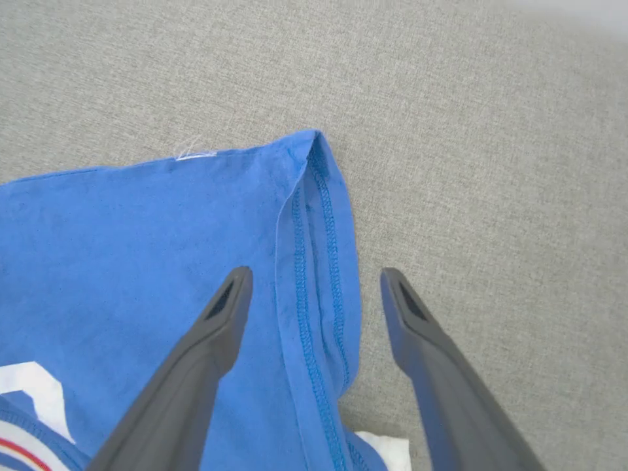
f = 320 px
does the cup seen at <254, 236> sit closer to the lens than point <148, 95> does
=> I'd need a view that shows the cup, and this one doesn't.
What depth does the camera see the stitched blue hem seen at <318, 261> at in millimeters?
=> I'd estimate 198 millimetres.
